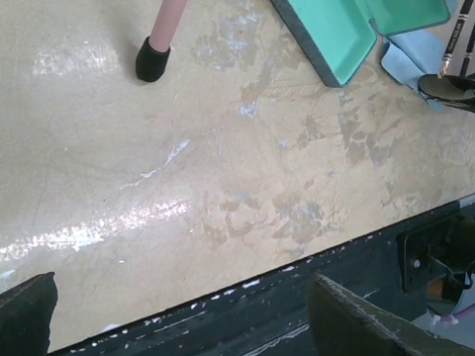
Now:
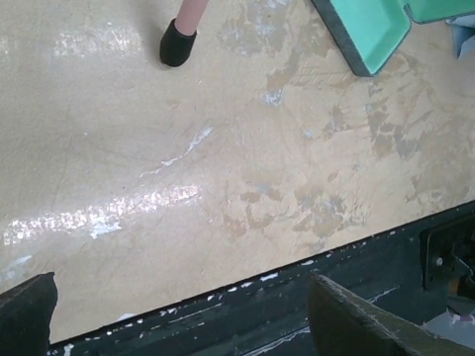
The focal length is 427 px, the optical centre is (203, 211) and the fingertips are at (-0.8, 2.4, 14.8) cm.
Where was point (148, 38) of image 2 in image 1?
[125, 55]
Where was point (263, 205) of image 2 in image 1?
[243, 213]
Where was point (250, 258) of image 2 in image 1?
[232, 266]
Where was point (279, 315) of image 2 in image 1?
[263, 322]
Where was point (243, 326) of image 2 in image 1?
[228, 333]
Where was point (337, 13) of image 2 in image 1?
[306, 28]
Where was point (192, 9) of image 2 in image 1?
[165, 27]
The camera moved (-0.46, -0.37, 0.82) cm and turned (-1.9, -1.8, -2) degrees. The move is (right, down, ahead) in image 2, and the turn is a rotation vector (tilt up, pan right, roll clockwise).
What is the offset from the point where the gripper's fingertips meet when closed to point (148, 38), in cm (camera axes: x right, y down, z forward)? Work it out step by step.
Same point in image 1: (125, 55)
Lens distortion: small
Corrected for the turn = (125, 55) rotated by (1.9, 1.8, 2) degrees = (144, 37)
Shift in x = 144 − 148 = -4 px, too small to triangulate
Depth ≈ 26.9 cm
Right of the camera = (x − centre x) × depth ÷ focal length = (148 − 203) × 26.9 ÷ 427 = -3.5 cm
Down from the camera = (y − centre y) × depth ÷ focal length = (38 − 211) × 26.9 ÷ 427 = -10.9 cm
From the fingertips = (right, down, depth) − fingertips = (-3.5, -10.9, 26.9) − (-0.8, 2.4, 14.8) = (-2.7, -13.3, 12.1) cm
Between the fingers? no
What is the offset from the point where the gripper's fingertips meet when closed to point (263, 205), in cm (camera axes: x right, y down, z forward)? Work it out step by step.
Same point in image 1: (243, 213)
Lens distortion: small
Corrected for the turn = (243, 213) rotated by (1.9, 1.8, 2) degrees = (257, 200)
Shift in x = 257 − 263 = -6 px, too small to triangulate
Depth ≈ 34.3 cm
Right of the camera = (x − centre x) × depth ÷ focal length = (263 − 203) × 34.3 ÷ 427 = 4.8 cm
Down from the camera = (y − centre y) × depth ÷ focal length = (205 − 211) × 34.3 ÷ 427 = -0.5 cm
From the fingertips = (right, down, depth) − fingertips = (4.8, -0.5, 34.3) − (-0.8, 2.4, 14.8) = (5.6, -2.9, 19.5) cm
Between the fingers? no
